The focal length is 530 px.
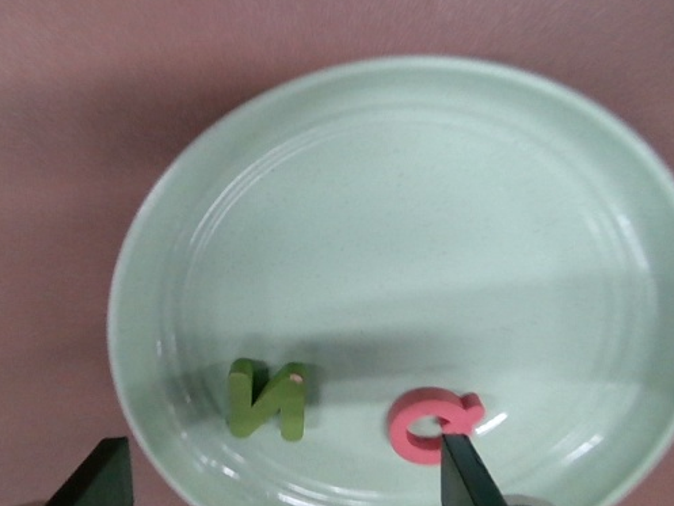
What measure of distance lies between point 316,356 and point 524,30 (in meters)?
0.131

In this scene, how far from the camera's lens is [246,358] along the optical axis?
198 millimetres

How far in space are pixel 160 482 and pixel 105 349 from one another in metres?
0.070

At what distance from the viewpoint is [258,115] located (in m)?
0.157

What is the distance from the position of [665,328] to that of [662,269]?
2.2cm

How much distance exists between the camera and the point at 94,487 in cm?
12.3

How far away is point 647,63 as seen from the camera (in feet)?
0.538

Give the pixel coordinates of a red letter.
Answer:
[433, 425]

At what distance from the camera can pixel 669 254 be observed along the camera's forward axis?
176mm

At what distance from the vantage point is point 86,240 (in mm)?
189

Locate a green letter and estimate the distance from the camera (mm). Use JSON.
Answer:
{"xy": [269, 399], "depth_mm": 196}

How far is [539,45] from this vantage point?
0.534ft

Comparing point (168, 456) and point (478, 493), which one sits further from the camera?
point (168, 456)

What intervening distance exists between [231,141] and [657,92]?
0.441 ft

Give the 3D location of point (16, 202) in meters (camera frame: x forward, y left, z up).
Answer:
(0.184, 0.115, 0.018)

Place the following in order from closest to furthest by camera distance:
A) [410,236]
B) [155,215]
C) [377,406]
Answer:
[155,215], [410,236], [377,406]

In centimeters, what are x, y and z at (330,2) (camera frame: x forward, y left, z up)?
(15.9, 0.2, 7.6)

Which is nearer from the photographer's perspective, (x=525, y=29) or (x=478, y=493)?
(x=478, y=493)

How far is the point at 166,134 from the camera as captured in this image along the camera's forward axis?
175 millimetres
